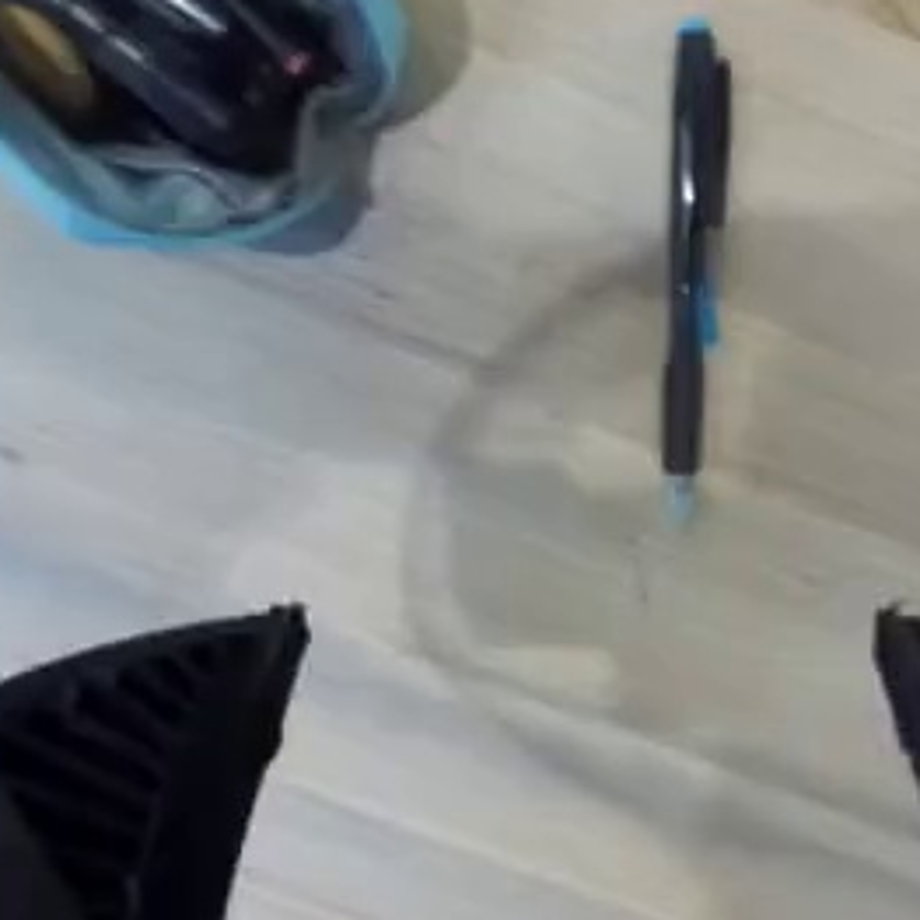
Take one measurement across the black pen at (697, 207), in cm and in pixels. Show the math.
True span ~ 13.9 cm
Edges: (688, 505), (704, 26)
Span in the image = sqrt((704 - 688)**2 + (505 - 26)**2) = 479 px
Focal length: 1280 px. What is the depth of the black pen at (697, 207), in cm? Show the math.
Depth = focal length * true span / span in the image = 1280 * 13.9 / 479 = 37.1 cm
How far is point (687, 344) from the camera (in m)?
0.381
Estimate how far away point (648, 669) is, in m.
0.406
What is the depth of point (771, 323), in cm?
38.4
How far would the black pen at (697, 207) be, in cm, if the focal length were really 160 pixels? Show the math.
Depth = focal length * true span / span in the image = 160 * 13.9 / 479 = 4.6 cm
